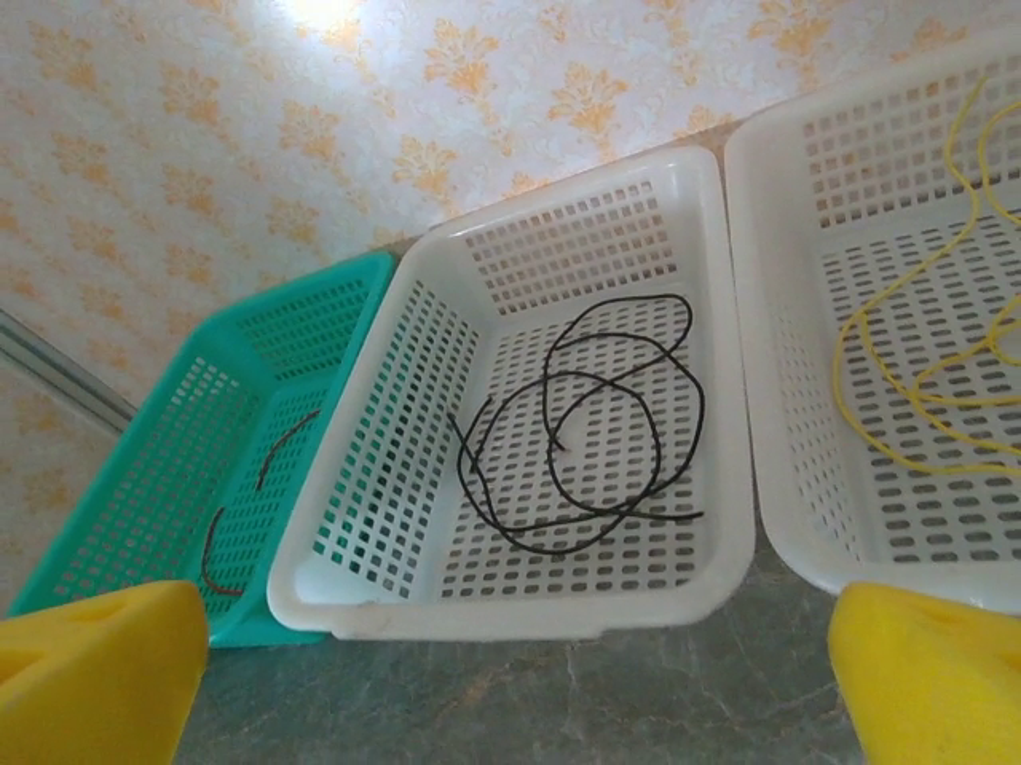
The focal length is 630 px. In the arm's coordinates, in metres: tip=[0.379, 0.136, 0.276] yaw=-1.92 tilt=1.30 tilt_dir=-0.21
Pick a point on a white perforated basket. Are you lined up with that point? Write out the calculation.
White perforated basket: at (383, 431)
Going straight down, the gripper lands: below the image
Gap right in the image ≈ -0.194 m
Gap up in the image ≈ 0.251 m
Image right, in the arm's axes = (cos(yaw), sin(yaw)) = (cos(-1.92), sin(-1.92)) = (-0.342, -0.940)
Image up, in the arm's axes = (-sin(yaw), cos(yaw)) = (0.940, -0.342)
Move = gap right × image right + gap up × image up = -0.194 × (-0.342, -0.940) + 0.251 × (0.940, -0.342) = (0.302, 0.097) m
Target = tip + move = (0.379, 0.136) + (0.302, 0.097) = (0.681, 0.233) m
Distance to move = √(0.302² + 0.097²) = 0.317 m
Lined up (within 0.02 m)? 0.317 ≥ 0.02, so no
